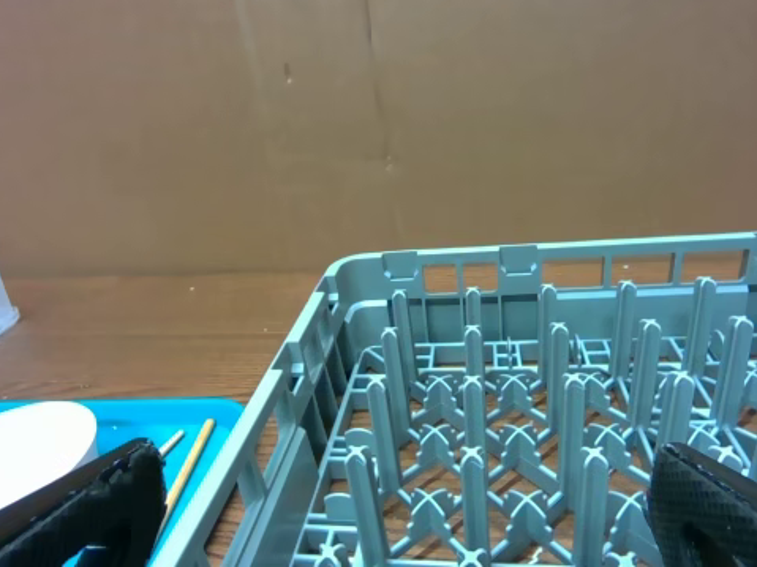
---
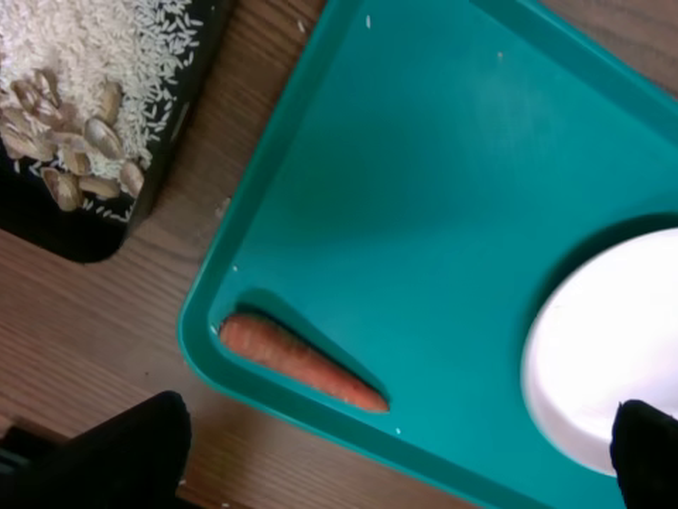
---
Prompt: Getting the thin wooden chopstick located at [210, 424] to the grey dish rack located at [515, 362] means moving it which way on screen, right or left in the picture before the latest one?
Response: Right

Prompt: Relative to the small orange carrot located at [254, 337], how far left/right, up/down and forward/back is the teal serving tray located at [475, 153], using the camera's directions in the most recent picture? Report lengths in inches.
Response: 5.3 inches to the right, 4.4 inches up and 0.4 inches back

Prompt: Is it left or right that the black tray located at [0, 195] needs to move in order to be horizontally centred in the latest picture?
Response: Right

